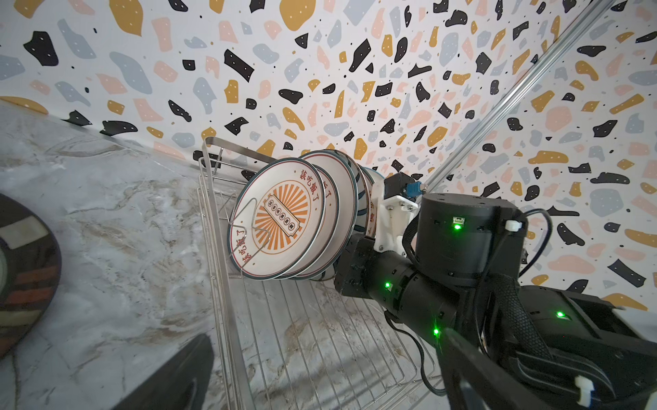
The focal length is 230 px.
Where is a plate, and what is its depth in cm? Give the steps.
Pixel: (277, 219)
Opposite edges: (259, 279), (294, 158)
Apparent size = √((294 - 259)² + (279 - 158)²) = 126 px
Actual size ≈ 17.7 cm
Depth = focal length · actual size / apparent size = 230 · 17.7 / 126 = 32.3 cm
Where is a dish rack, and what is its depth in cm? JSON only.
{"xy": [311, 351], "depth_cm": 33.7}
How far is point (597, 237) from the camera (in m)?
0.51
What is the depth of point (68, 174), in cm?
30.7
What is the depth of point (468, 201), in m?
0.17
